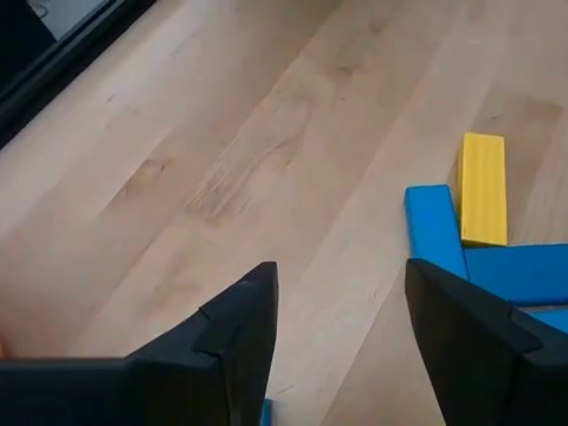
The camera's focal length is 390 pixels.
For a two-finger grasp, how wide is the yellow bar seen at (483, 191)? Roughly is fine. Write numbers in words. three centimetres
